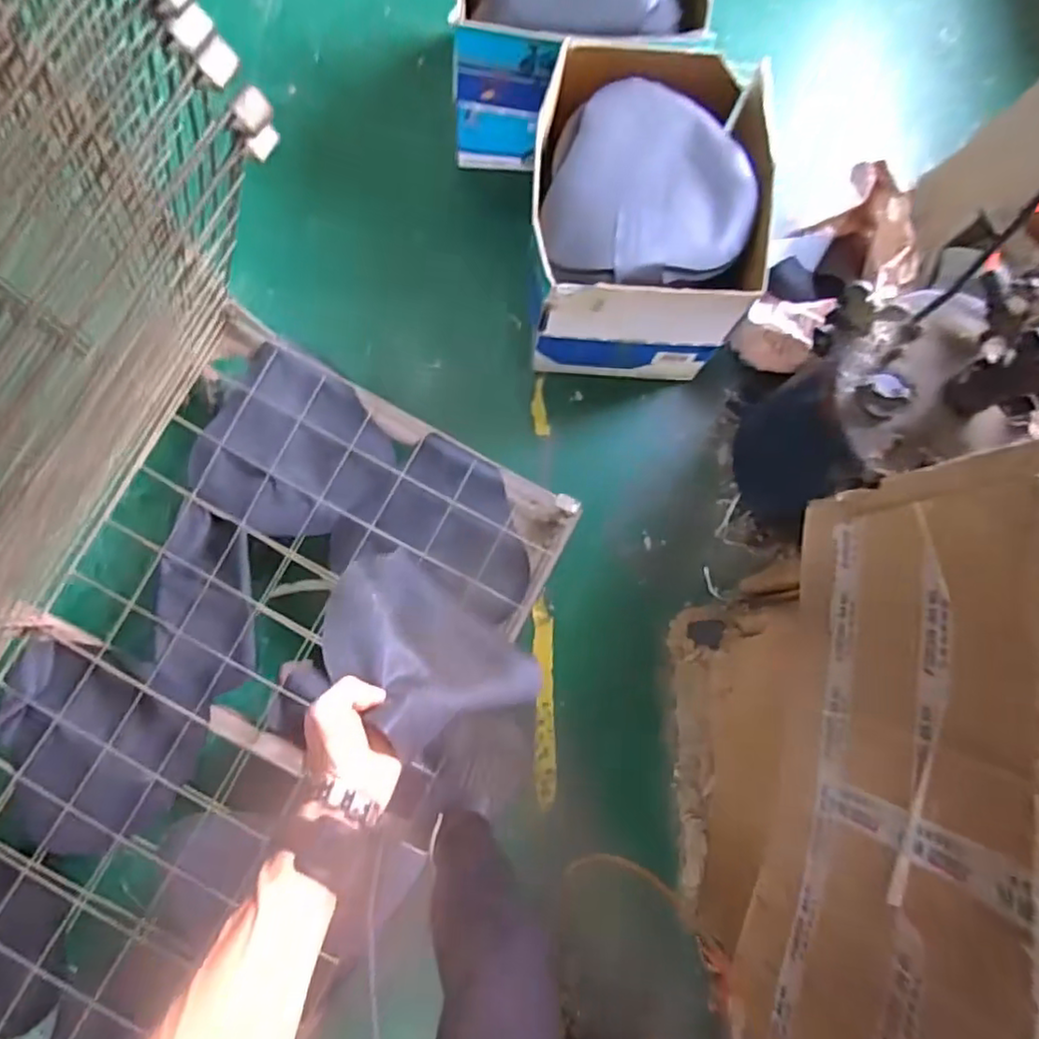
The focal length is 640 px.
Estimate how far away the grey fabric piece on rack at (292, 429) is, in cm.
112.8
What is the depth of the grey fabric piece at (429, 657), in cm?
61.8
